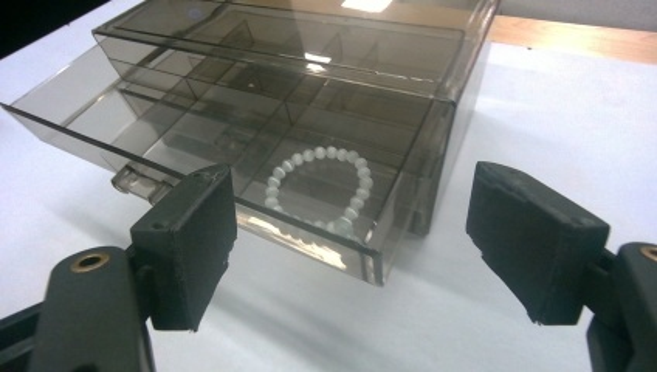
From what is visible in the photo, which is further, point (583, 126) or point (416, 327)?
point (583, 126)

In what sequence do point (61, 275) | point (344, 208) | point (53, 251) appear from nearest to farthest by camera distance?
1. point (61, 275)
2. point (344, 208)
3. point (53, 251)

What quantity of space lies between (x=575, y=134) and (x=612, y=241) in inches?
3.67

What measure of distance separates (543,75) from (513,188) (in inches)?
11.09

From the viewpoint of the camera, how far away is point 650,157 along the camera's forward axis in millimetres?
233

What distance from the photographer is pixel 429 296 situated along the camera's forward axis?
0.626ft

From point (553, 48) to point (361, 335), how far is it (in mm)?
359

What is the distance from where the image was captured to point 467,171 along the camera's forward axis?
243 mm

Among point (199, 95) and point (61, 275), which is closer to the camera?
point (61, 275)

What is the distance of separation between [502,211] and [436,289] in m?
0.119

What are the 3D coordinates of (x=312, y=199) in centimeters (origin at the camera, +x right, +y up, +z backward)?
(-0.7, -0.6, -15.3)

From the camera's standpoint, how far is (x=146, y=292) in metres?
0.068

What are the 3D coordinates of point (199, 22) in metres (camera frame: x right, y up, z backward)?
(-0.095, 0.120, -0.246)

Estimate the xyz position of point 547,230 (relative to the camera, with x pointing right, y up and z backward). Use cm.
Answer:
(4.9, -1.0, -7.4)

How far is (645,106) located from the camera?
264mm

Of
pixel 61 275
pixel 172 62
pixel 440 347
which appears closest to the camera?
pixel 61 275

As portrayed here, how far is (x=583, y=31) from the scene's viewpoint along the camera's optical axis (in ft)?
1.205

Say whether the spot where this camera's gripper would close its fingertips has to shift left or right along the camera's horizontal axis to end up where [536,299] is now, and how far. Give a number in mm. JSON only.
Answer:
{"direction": "right", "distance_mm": 40}

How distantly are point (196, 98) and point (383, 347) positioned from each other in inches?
7.34

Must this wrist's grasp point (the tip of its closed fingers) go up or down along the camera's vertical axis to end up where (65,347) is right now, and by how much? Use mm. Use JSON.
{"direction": "down", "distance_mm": 17}

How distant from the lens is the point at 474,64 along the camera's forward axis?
15.4 cm

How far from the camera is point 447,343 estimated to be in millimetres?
175

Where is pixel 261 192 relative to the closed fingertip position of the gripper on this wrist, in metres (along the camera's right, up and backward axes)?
(-0.041, 0.003, -0.052)

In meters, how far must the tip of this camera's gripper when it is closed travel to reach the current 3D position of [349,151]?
0.063

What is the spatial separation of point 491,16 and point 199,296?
0.623ft

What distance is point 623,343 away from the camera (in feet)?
0.206

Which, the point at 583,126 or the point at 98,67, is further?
the point at 583,126
